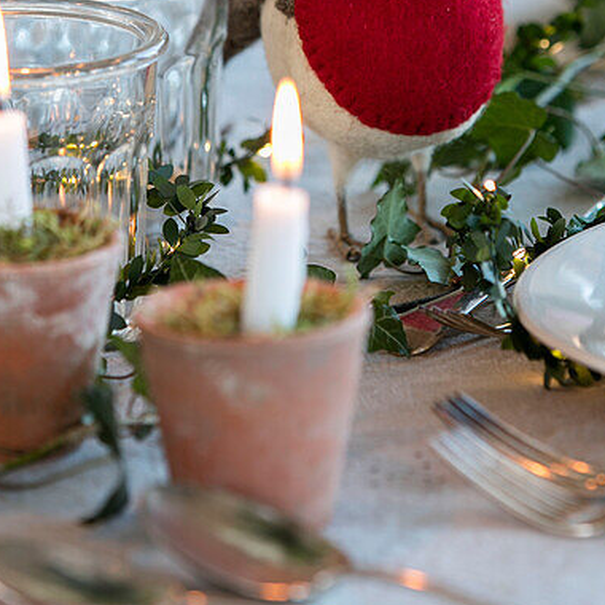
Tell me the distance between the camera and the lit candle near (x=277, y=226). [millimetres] 764 mm
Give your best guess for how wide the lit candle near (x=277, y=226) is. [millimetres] 14 mm
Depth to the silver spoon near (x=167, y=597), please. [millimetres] 721 mm
